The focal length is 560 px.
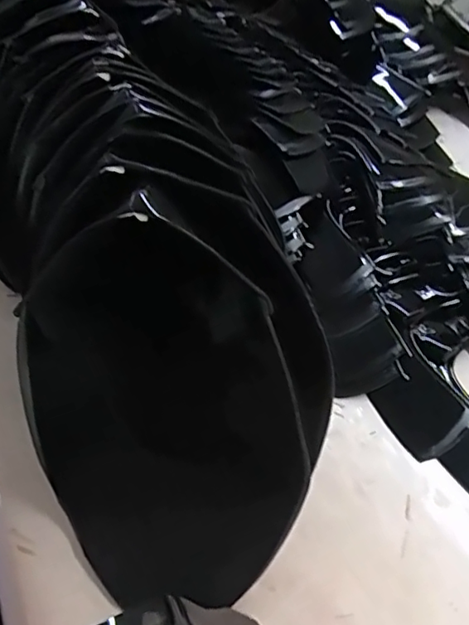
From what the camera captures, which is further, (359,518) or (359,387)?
(359,387)

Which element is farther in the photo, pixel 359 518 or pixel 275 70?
pixel 275 70

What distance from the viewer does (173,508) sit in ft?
0.997

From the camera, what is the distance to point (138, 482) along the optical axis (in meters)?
0.309

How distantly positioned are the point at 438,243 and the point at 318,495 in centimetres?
22.5

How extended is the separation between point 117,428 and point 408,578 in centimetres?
18.9

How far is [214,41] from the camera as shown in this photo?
20.78 inches

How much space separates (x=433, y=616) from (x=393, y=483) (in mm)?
80

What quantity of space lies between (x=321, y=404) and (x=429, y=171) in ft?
0.873

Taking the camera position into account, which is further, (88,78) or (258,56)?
(258,56)

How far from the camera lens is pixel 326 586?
1.008 ft

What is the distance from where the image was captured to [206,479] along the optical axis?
309 millimetres

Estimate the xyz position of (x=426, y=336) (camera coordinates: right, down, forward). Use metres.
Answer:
(0.143, 0.019, 0.407)

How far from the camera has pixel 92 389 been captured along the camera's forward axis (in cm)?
31.1

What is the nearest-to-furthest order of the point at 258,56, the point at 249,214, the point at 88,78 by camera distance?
1. the point at 249,214
2. the point at 88,78
3. the point at 258,56

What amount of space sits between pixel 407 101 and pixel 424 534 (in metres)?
0.446

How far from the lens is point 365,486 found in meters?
0.349

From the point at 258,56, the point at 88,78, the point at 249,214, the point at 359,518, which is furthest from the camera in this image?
the point at 258,56

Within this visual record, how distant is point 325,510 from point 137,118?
0.265 metres

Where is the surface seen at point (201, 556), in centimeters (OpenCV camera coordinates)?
(-1.7, 13.0, 28.7)

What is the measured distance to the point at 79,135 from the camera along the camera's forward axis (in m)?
0.348

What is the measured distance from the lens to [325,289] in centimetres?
42.3

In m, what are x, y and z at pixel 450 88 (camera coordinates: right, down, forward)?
(0.244, -0.249, 0.632)
